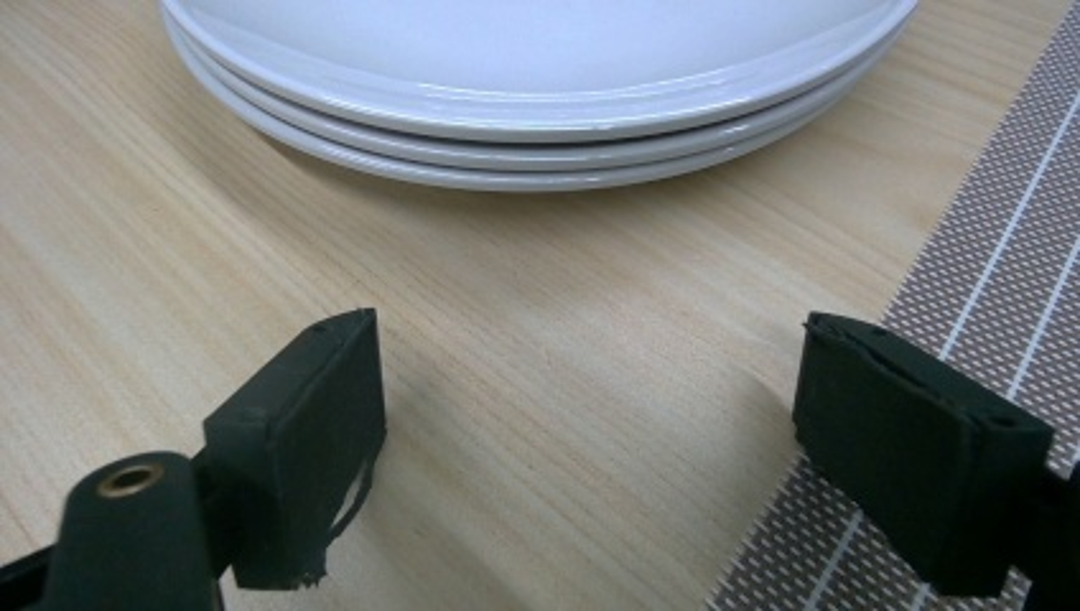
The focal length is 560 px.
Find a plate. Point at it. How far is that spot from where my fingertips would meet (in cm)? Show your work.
Where the fingertips would meet: pixel (582, 337), depth ≈ 11.2 cm
Plate: pixel (492, 70), depth ≈ 14.6 cm
Forward = object depth - fingertip depth = 14.6 - 11.2 = 3.4 cm
Right of the fingertips ≈ -2.1 cm
Down from the fingertips ≈ -6.9 cm
Distance = sqrt(forward^2 + right^2 + down^2) = sqrt(3.4^2 + (-2.1)^2 + (-6.9)^2) = 8.0 cm
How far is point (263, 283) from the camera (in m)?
0.12
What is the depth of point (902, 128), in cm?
14.0
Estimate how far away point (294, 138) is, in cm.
11.3
